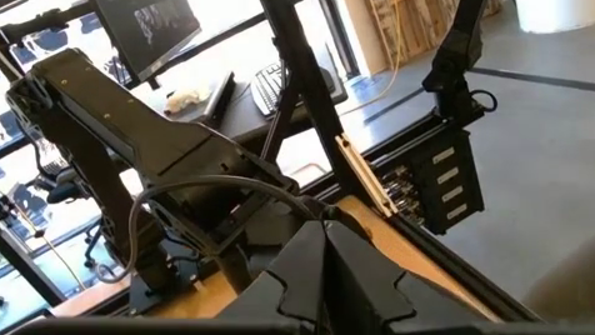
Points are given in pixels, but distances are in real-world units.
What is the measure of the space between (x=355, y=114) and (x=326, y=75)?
2164mm

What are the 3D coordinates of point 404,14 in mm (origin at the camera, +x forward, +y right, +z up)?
(3554, 927, 1335)

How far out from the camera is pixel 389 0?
136.65 inches

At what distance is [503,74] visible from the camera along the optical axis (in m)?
2.77

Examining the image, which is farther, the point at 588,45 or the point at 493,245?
the point at 588,45

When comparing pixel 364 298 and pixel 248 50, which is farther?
pixel 248 50

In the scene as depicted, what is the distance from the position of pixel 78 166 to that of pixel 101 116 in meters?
0.17

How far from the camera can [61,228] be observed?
2.89 metres

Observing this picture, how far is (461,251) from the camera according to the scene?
161.2 cm

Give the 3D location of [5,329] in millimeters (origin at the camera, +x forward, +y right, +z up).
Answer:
(2471, -1853, -1028)

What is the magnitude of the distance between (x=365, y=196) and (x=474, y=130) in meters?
1.90

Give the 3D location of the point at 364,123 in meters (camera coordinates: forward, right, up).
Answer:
(2.979, 0.484, 0.324)

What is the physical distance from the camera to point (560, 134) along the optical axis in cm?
200.3

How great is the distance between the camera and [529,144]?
2.03m

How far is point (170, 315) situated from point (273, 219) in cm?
44.4

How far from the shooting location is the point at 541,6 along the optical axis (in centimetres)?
297.0

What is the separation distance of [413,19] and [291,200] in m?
3.73

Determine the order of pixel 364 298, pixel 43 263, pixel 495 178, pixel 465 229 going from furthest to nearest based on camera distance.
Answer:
pixel 43 263 > pixel 495 178 > pixel 465 229 > pixel 364 298

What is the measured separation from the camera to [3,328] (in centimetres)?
249.8

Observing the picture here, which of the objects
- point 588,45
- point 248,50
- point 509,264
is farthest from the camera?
point 248,50

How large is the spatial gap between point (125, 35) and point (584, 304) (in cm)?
100.9

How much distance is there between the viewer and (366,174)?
2.120 feet

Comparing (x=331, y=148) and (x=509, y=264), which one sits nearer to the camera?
(x=331, y=148)
